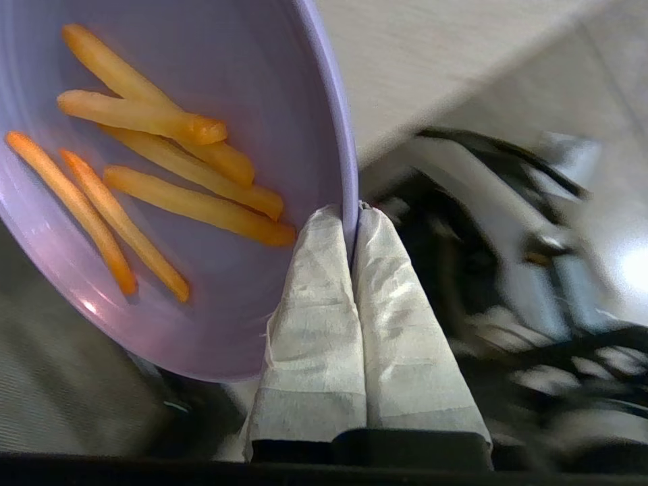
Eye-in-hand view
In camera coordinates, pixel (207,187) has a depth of 6.6 inches.
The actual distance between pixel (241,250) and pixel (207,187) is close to 1.2 inches.
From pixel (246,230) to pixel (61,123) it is 4.0 inches.
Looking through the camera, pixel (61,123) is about 7.4 inches away.
